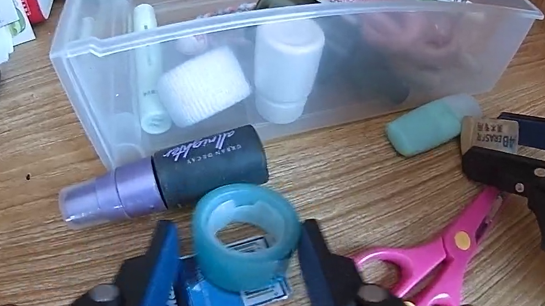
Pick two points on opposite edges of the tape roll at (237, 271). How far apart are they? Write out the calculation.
Real span ~ 4.0 cm
Edge pixels: (239, 183), (254, 289)
Apparent span = sqrt((254 - 239)**2 + (289 - 183)**2) = 107 px
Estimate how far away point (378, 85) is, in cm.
15.2
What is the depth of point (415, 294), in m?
0.115
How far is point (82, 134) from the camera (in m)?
0.170
